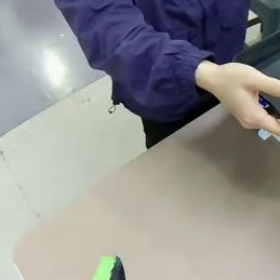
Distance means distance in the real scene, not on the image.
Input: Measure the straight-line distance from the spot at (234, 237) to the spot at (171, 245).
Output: About 0.099 m.
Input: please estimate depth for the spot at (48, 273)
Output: I'd estimate 0.594 m.
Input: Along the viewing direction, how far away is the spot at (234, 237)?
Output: Roughly 0.588 m.
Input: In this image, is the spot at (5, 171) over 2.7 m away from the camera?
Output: no
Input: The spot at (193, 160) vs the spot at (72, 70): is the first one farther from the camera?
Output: no
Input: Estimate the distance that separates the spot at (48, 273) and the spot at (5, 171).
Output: Close to 1.278 m.
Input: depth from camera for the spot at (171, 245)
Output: Looks like 0.595 m.
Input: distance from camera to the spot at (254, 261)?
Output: The spot at (254, 261) sits about 0.562 m away.
